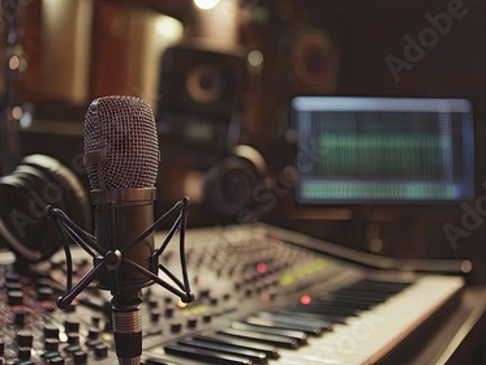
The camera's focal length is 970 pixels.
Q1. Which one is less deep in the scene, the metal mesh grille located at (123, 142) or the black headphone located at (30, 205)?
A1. the metal mesh grille

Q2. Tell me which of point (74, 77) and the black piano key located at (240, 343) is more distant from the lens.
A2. point (74, 77)

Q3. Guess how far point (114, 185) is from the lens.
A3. ~80.4 centimetres

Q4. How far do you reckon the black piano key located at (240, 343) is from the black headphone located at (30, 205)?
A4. ~25.4 centimetres

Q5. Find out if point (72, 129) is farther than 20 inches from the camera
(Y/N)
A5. Y

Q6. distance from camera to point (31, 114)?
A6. ~118.5 centimetres

